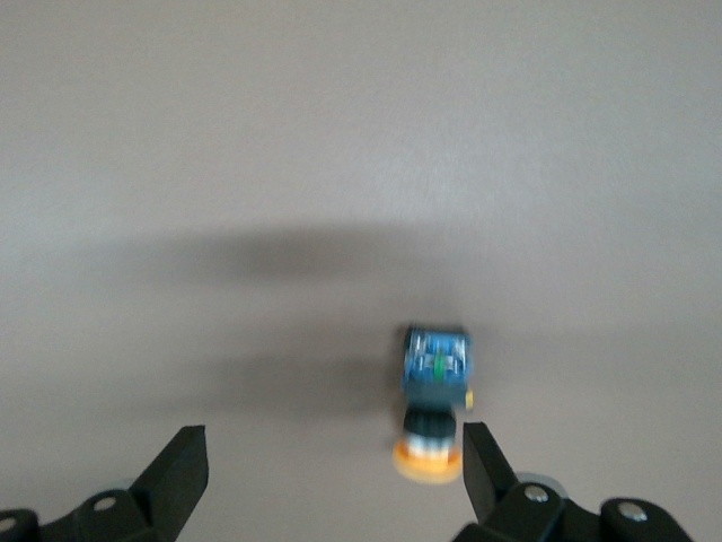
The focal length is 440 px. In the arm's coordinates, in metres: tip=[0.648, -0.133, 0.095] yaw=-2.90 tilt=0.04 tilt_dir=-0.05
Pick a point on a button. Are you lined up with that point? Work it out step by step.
Button: pixel (429, 461)
Going straight down, the gripper lands at: (350, 357)
Error right in the image ≈ 0.043 m
Error up in the image ≈ -0.048 m
Image right, in the arm's axes = (cos(yaw), sin(yaw)) = (cos(-2.90), sin(-2.90)) = (-0.971, -0.239)
Image up, in the arm's axes = (-sin(yaw), cos(yaw)) = (0.239, -0.971)
Move = error right · image right + error up · image up = 0.043 · (-0.971, -0.239) + (-0.048) · (0.239, -0.971) = (-0.053, 0.036) m
Goal = tip + move = (0.648, -0.133) + (-0.053, 0.036) = (0.595, -0.097) m
Length of the move = √((-0.053)² + 0.036²) = 0.064 m
Lined up (within 0.02 m)? 0.064 ≥ 0.02, so no
